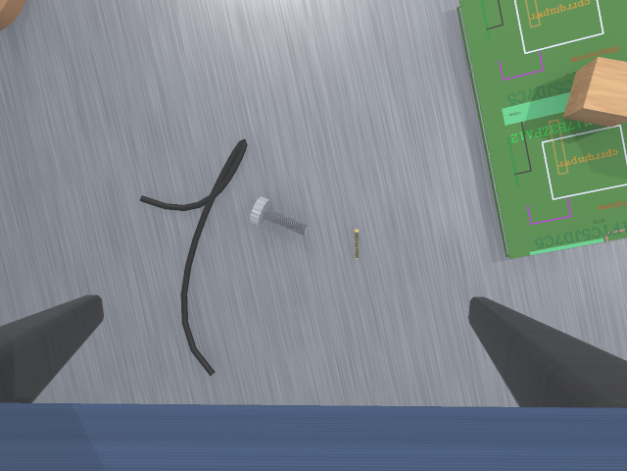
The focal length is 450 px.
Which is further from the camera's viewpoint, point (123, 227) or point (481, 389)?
point (123, 227)

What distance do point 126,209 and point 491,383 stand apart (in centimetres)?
35.6

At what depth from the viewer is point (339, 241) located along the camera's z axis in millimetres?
388

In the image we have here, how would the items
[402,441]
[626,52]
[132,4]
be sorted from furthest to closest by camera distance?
[132,4] > [626,52] > [402,441]

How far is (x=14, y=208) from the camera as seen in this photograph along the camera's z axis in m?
0.434

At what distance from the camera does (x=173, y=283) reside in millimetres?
414

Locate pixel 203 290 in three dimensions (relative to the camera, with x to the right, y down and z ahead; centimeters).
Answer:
(-10.1, 5.0, 41.0)

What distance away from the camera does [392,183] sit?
37.8cm

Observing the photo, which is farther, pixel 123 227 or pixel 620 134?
pixel 123 227

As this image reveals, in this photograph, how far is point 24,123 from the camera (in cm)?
42.6

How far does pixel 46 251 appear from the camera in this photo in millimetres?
431

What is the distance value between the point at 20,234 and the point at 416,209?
0.375 metres

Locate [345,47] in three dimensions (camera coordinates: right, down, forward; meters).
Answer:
(0.027, -0.157, 0.376)

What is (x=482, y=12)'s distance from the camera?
0.346 meters

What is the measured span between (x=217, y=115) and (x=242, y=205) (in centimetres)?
8.2

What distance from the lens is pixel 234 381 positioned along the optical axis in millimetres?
411

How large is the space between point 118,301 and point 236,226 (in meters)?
0.137

